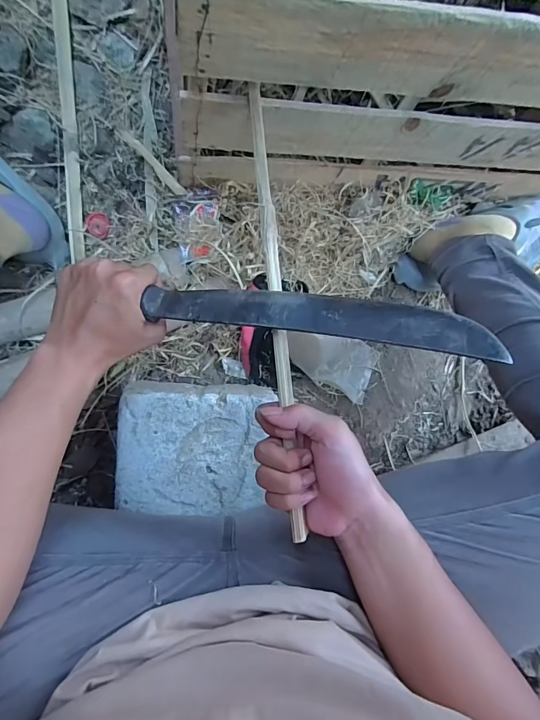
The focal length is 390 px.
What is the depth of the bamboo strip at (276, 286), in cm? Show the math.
Opposite edges: (252, 84), (302, 542)
True span ≈ 39.9 cm
Apparent span = √((302 - 252)² + (542 - 84)²) = 461 px
Depth = focal length × true span / apparent span = 390 × 39.9 / 461 = 33.8 cm
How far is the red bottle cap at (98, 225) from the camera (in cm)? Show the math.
Opposite edges: (98, 212), (98, 238)
True span ≈ 3.8 cm
Apparent span = 238 - 212 = 26 px
Depth = focal length × true span / apparent span = 390 × 3.8 / 26 = 57.0 cm
